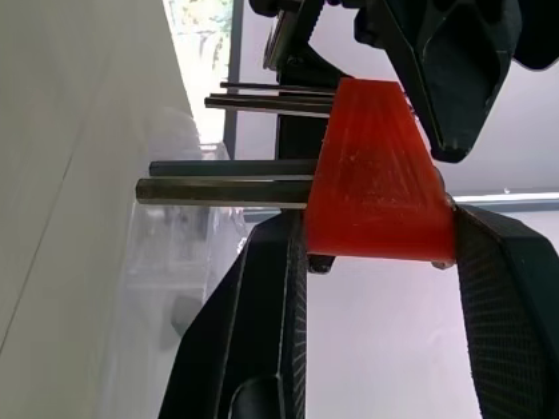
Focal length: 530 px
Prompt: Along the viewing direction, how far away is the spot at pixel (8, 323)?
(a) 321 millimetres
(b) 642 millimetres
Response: (a) 321 millimetres

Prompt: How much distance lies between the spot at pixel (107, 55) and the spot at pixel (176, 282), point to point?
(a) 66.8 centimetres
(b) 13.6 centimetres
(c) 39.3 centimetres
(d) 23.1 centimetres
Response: (d) 23.1 centimetres

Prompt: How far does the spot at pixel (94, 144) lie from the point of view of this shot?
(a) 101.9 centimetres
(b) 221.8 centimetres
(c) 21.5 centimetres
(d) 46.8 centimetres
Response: (d) 46.8 centimetres

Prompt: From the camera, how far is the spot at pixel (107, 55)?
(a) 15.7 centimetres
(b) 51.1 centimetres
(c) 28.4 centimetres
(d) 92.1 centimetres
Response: (b) 51.1 centimetres

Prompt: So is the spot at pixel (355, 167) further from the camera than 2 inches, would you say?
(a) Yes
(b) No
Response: (a) Yes

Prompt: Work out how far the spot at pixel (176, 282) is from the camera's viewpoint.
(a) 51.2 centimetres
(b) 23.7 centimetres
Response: (a) 51.2 centimetres

